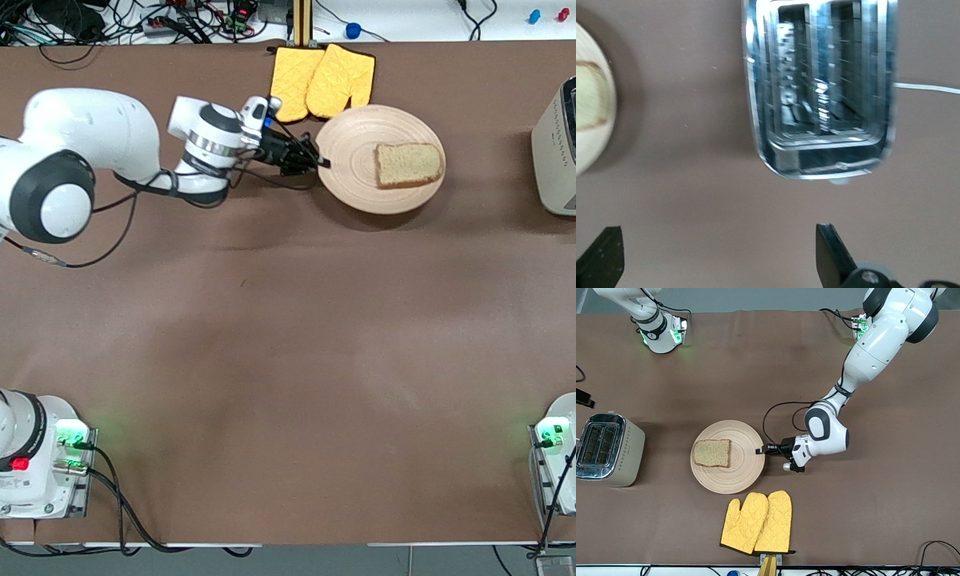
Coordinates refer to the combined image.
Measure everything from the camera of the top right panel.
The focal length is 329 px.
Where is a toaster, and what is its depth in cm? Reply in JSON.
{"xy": [820, 59], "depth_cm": 33.9}
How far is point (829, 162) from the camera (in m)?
0.360
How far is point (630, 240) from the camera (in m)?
0.609
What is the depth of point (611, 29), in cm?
52.4
